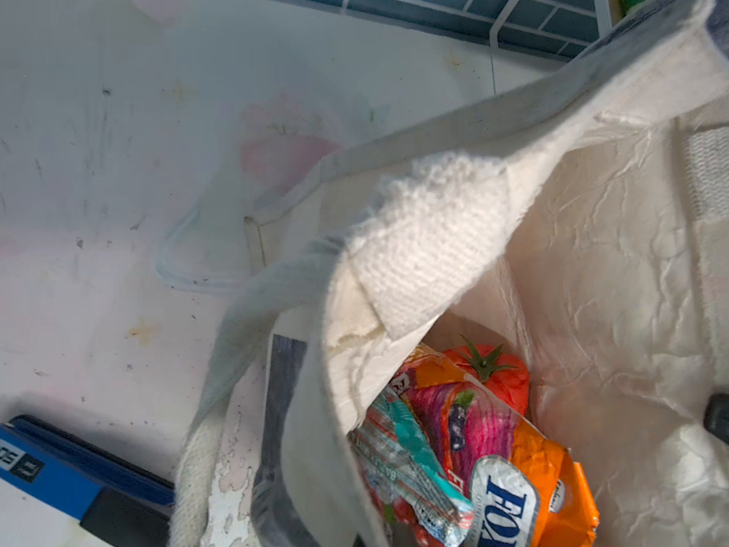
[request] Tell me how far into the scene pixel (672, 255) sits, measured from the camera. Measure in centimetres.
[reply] 17.0 centimetres
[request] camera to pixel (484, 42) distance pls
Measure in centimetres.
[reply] 56.2 centimetres
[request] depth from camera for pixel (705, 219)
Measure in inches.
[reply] 6.2 inches
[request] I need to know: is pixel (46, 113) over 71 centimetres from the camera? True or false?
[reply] false
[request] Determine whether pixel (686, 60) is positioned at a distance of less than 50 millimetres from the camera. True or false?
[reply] false
